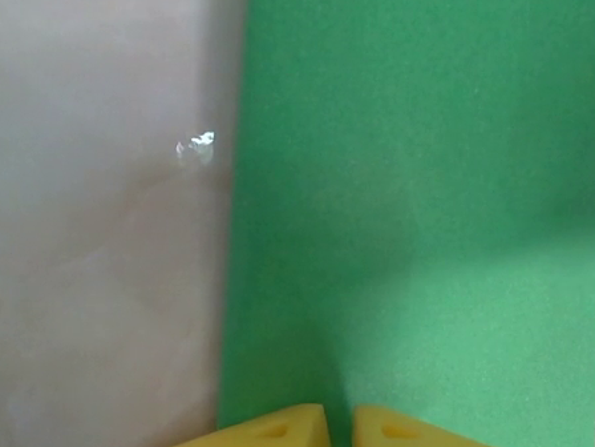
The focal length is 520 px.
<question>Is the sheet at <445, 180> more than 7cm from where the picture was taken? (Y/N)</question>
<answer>Y</answer>
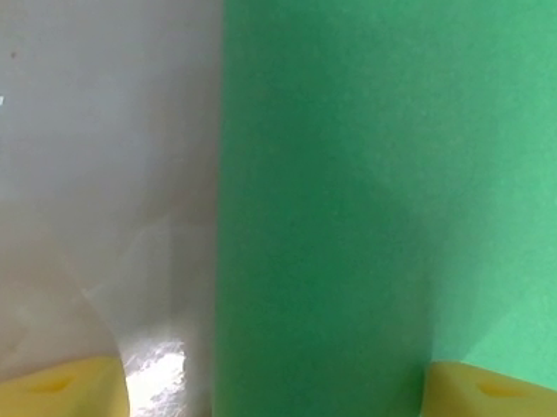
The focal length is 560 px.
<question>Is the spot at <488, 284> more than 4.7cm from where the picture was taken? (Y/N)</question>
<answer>Y</answer>
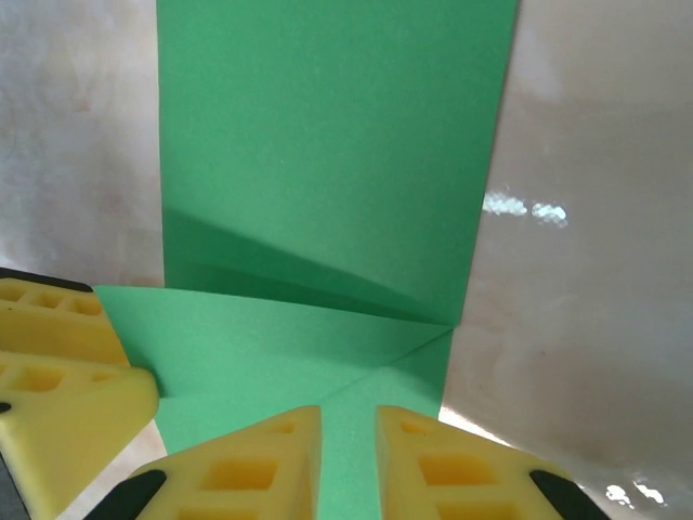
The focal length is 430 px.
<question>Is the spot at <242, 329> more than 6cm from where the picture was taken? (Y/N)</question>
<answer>Y</answer>
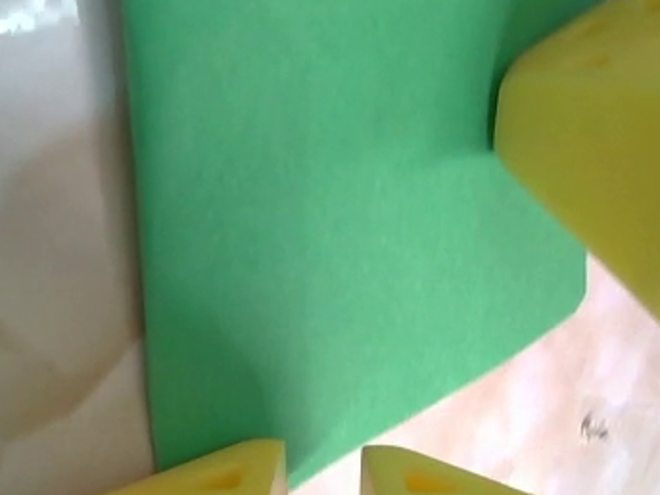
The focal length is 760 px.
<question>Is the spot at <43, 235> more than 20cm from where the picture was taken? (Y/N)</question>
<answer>N</answer>
